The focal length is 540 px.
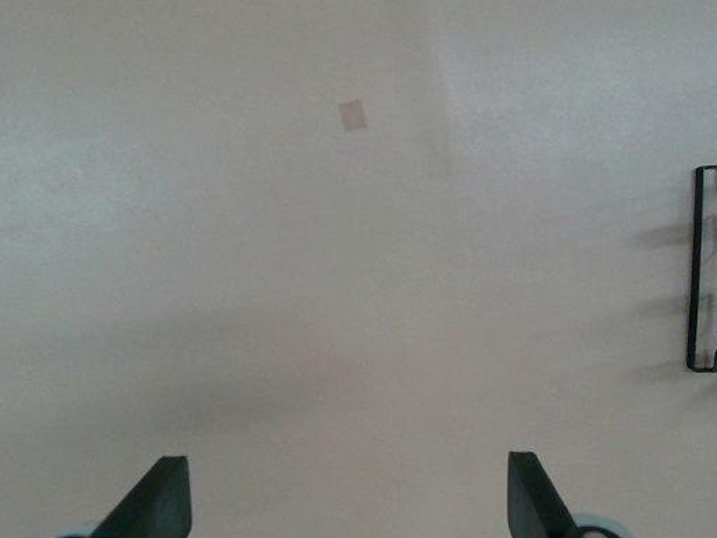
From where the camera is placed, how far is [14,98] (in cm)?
57.5

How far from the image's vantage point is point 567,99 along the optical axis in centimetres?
55.4

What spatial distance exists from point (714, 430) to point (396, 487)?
0.368 metres

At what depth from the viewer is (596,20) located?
1.781 feet

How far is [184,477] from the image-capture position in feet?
0.501

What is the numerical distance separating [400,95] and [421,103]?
0.077ft

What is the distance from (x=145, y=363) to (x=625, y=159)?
1.864 ft

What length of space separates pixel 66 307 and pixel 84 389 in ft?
0.307

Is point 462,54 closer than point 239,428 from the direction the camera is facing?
Yes

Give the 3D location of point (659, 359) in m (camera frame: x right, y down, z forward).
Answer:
(0.336, 0.101, 0.583)

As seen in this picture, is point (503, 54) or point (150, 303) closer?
point (503, 54)

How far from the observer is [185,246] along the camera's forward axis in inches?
23.15

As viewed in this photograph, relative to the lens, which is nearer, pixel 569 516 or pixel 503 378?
pixel 569 516

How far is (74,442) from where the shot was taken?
0.619 metres

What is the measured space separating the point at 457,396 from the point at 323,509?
201 millimetres

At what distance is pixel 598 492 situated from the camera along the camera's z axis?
60.4 centimetres

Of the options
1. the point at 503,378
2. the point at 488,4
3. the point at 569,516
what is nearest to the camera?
the point at 569,516

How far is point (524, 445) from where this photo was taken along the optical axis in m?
0.600

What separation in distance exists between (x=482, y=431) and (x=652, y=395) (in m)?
0.195

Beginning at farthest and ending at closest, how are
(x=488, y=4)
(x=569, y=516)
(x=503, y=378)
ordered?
(x=503, y=378), (x=488, y=4), (x=569, y=516)

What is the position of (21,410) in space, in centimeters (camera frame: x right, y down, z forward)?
(-37.5, 15.8, 61.7)

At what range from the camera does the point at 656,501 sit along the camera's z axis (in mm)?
603

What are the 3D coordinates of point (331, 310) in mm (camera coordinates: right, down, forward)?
(-29, 45, 590)
